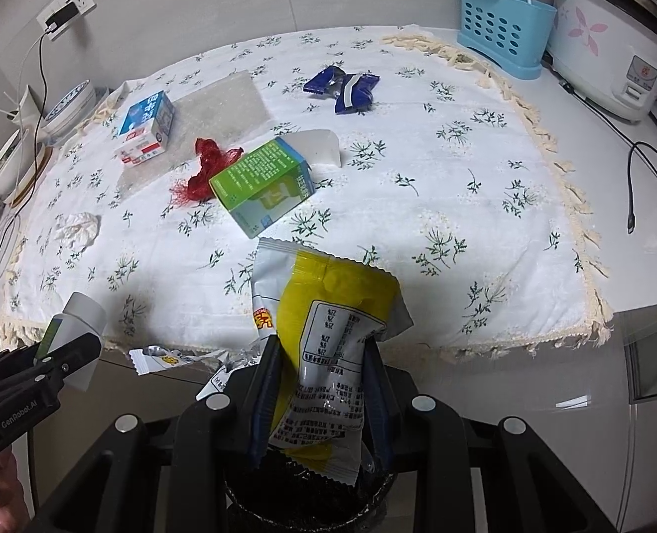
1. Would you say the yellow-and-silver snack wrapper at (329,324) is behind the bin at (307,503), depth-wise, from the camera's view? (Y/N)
N
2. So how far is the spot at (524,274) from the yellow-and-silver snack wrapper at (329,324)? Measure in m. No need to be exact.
The distance is about 0.19 meters.
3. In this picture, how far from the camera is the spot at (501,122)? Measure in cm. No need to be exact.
30 centimeters from the camera.
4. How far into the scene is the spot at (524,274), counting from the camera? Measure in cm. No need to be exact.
Its depth is about 22 centimeters.
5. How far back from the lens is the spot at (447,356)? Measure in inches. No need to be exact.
About 9 inches.
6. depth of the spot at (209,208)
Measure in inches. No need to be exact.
12 inches.
